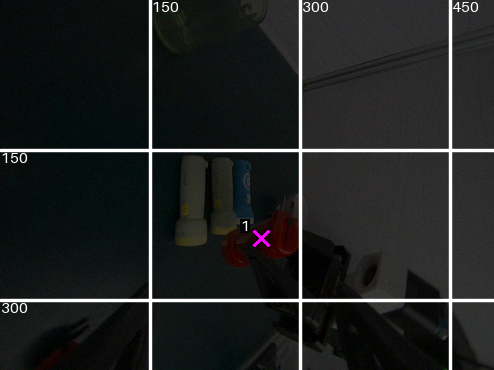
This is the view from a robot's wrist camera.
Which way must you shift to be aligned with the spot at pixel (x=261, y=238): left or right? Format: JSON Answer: {"value": "right"}
